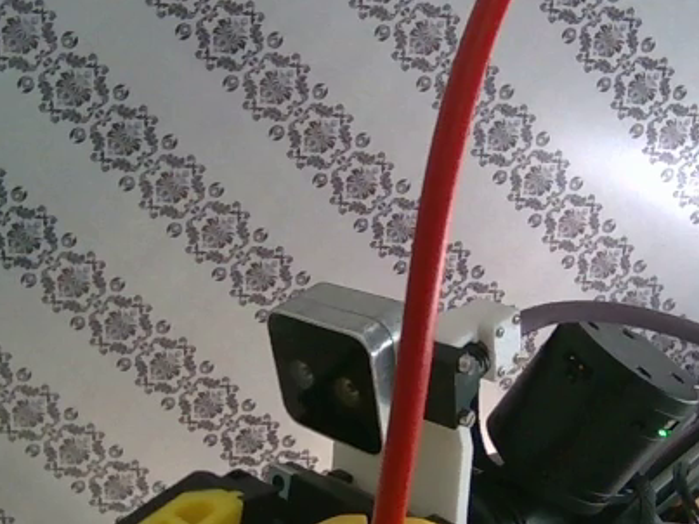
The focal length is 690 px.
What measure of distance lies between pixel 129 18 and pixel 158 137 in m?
0.104

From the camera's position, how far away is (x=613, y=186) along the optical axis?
2.280 feet

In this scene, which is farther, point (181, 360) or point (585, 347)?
point (181, 360)

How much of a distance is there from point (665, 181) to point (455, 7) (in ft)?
0.918

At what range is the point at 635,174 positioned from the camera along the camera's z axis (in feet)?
2.278

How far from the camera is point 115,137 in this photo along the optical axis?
2.089 feet

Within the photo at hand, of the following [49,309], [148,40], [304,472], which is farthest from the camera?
[49,309]

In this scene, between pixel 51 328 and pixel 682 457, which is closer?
pixel 51 328

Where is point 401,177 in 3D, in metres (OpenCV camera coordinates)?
(0.051, -0.081, 0.671)

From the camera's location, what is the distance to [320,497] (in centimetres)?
21.0

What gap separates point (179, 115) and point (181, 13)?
0.088m

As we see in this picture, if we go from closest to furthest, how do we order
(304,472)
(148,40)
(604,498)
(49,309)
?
(304,472)
(604,498)
(148,40)
(49,309)

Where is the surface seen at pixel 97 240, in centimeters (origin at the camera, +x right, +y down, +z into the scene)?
(-23.7, -2.0, 65.4)

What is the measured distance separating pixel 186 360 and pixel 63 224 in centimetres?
17.3

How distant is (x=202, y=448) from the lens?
70.9cm

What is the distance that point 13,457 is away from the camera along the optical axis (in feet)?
2.261

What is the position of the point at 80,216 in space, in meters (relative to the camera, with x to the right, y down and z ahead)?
(-0.251, -0.042, 0.649)

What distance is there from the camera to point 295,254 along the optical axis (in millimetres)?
676

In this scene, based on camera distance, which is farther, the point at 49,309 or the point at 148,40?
the point at 49,309

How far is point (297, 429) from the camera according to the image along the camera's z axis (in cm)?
71.6

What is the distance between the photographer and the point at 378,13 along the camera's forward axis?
25.02 inches

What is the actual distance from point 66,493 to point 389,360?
636 millimetres

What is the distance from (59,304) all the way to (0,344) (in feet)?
0.233
